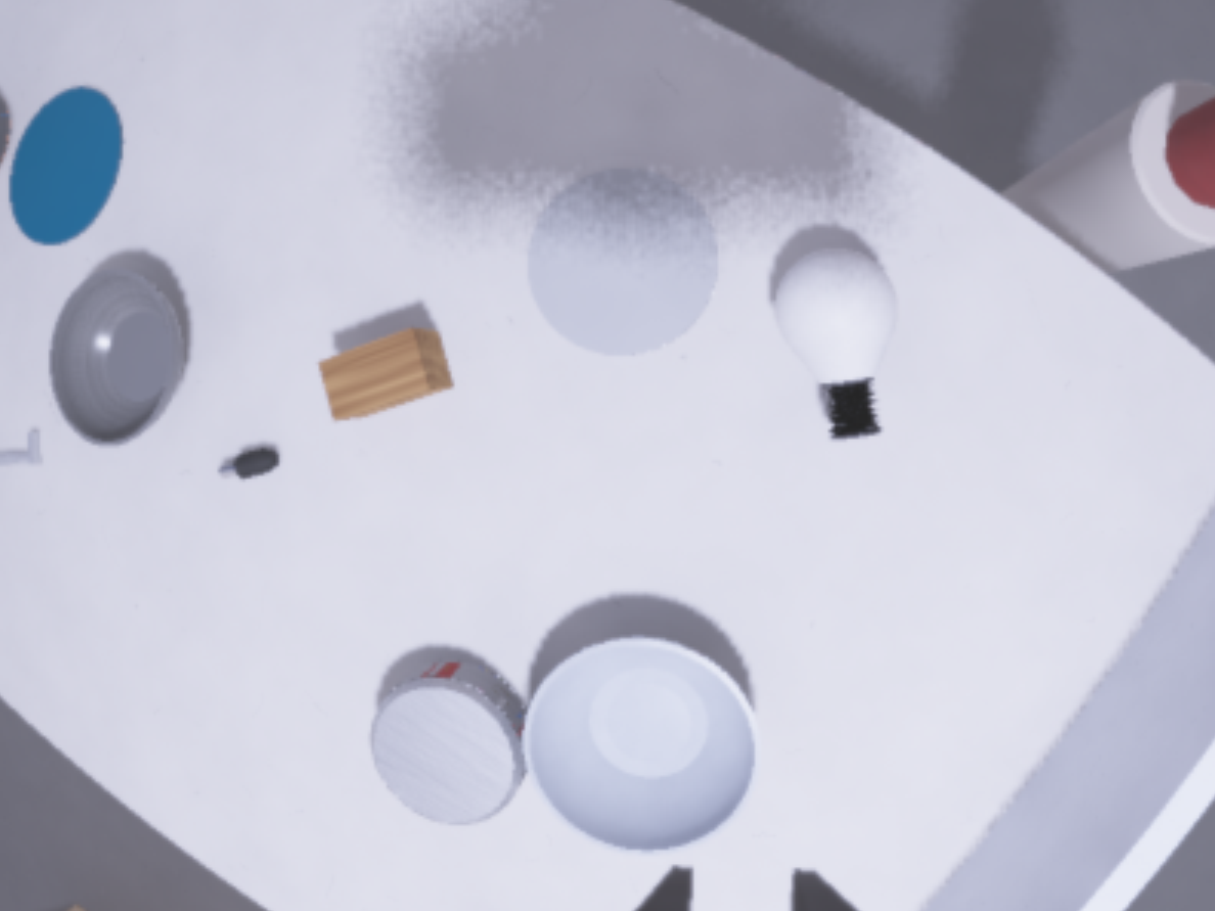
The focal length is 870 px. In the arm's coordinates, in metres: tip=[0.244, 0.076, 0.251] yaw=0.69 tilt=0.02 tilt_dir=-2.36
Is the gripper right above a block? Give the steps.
Block: at (385, 372)
Spot straight below the gripper: (742, 530)
Offset right in the image ≈ -0.170 m
Offset up in the image ≈ 0.077 m
Image right, in the arm's axes = (cos(yaw), sin(yaw)) = (cos(0.69), sin(0.69)) = (0.771, 0.637)
Image up, in the arm's axes = (-sin(yaw), cos(yaw)) = (-0.637, 0.771)
Move = offset right · image right + offset up · image up = -0.170 · (0.771, 0.637) + 0.077 · (-0.637, 0.771) = (-0.180, -0.049) m
New position = tip + move = (0.244, 0.076) + (-0.180, -0.049) = (0.064, 0.027) m
Length of the move = √((-0.180)² + (-0.049)²) = 0.187 m
Lined up (within 0.02 m)? 0.187 ≥ 0.02, so no
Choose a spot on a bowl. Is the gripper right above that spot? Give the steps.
Bowl: at (642, 746)
Spot straight below the gripper: (742, 530)
Offset right in the image ≈ -0.048 m
Offset up in the image ≈ -0.118 m
Image right, in the arm's axes = (cos(yaw), sin(yaw)) = (cos(0.69), sin(0.69)) = (0.771, 0.637)
Image up, in the arm's axes = (-sin(yaw), cos(yaw)) = (-0.637, 0.771)
Move = offset right · image right + offset up · image up = -0.048 · (0.771, 0.637) + (-0.118) · (-0.637, 0.771) = (0.038, -0.122) m
New position = tip + move = (0.244, 0.076) + (0.038, -0.122) = (0.282, -0.046) m
Length of the move = √(0.038² + (-0.122)²) = 0.128 m
Lined up (within 0.02 m)? 0.128 ≥ 0.02, so no
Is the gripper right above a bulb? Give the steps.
Bulb: at (839, 329)
Spot straight below the gripper: (742, 530)
Offset right in the image ≈ 0.038 m
Offset up in the image ≈ 0.097 m
Image right, in the arm's axes = (cos(yaw), sin(yaw)) = (cos(0.69), sin(0.69)) = (0.771, 0.637)
Image up, in the arm's axes = (-sin(yaw), cos(yaw)) = (-0.637, 0.771)
Move = offset right · image right + offset up · image up = 0.038 · (0.771, 0.637) + 0.097 · (-0.637, 0.771) = (-0.032, 0.099) m
New position = tip + move = (0.244, 0.076) + (-0.032, 0.099) = (0.212, 0.175) m
Length of the move = √((-0.032)² + 0.099²) = 0.104 m
Lined up (within 0.02 m)? 0.104 ≥ 0.02, so no
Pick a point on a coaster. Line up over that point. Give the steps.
Coaster: at (624, 262)
Spot straight below the gripper: (742, 530)
Offset right in the image ≈ -0.061 m
Offset up in the image ≈ 0.131 m
Image right, in the arm's axes = (cos(yaw), sin(yaw)) = (cos(0.69), sin(0.69)) = (0.771, 0.637)
Image up, in the arm's axes = (-sin(yaw), cos(yaw)) = (-0.637, 0.771)
Move = offset right · image right + offset up · image up = -0.061 · (0.771, 0.637) + 0.131 · (-0.637, 0.771) = (-0.130, 0.062) m
New position = tip + move = (0.244, 0.076) + (-0.130, 0.062) = (0.114, 0.138) m
Length of the move = √((-0.130)² + 0.062²) = 0.144 m
Lined up before moving (within 0.02 m)? 0.144 ≥ 0.02, so no
